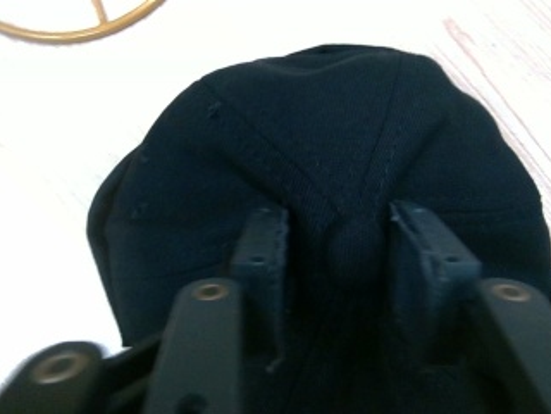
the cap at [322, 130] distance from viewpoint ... 0.12 metres
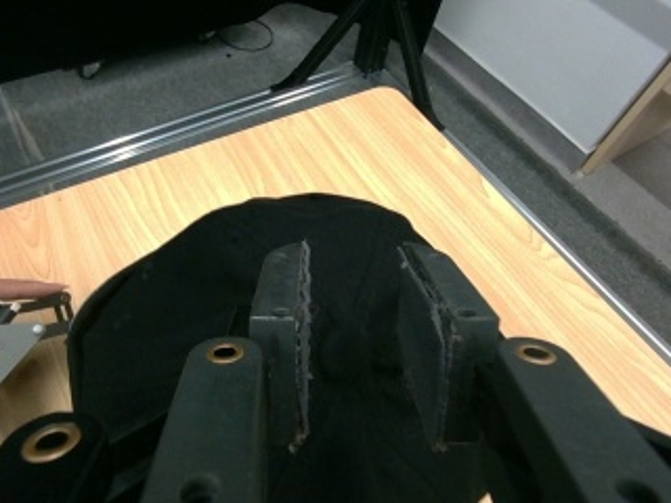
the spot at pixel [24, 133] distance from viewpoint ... 1.28 metres
